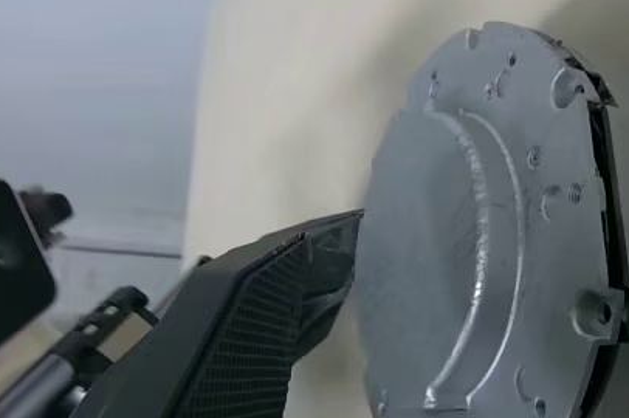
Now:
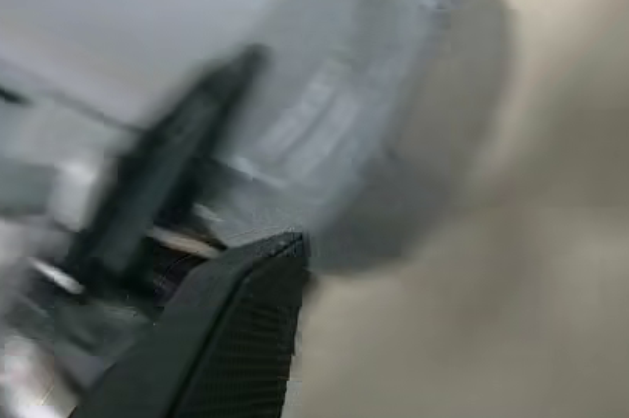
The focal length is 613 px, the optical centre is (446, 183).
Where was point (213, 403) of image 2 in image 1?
on the gripper
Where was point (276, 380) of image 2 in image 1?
on the gripper
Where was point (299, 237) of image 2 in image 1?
on the gripper
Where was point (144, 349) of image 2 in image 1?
on the gripper
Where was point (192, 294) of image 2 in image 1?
on the gripper
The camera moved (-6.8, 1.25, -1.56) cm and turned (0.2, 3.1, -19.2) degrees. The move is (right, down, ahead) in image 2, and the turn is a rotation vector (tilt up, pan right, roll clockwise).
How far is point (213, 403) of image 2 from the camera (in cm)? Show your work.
Match in image 1: it moves with the camera, so can't triangulate
Depth by eye ≈ 6.5 cm
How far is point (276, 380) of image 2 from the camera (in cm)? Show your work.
Match in image 1: it moves with the camera, so can't triangulate
Depth by eye ≈ 8.7 cm
